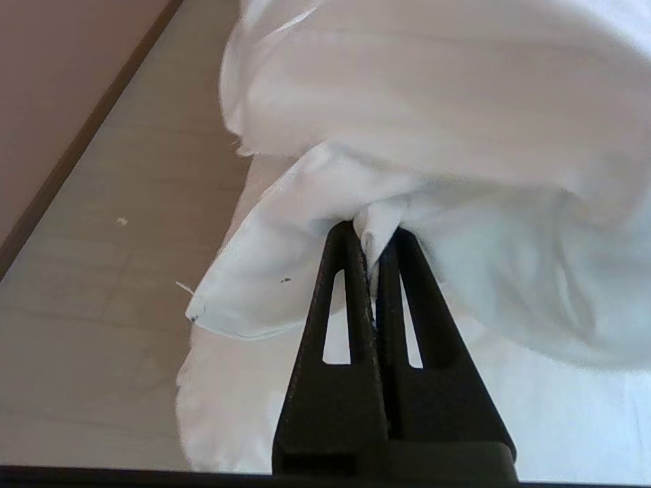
The extra depth of the point at (87, 29) over the point at (167, 443) is 395mm.
Between the point at (214, 114) and the floor at (97, 285), the greater distance from the camera belongs to the point at (214, 114).
Straight-line distance, the floor at (97, 285) to the point at (167, 443): 382mm.
In the real scene, the point at (112, 72) and the point at (183, 203) are separated by 525mm, point to point.
Of the point at (183, 203) and the point at (112, 72), the more distant from the viewpoint is the point at (112, 72).
The point at (129, 169) appears at a camera distance of 1135mm.
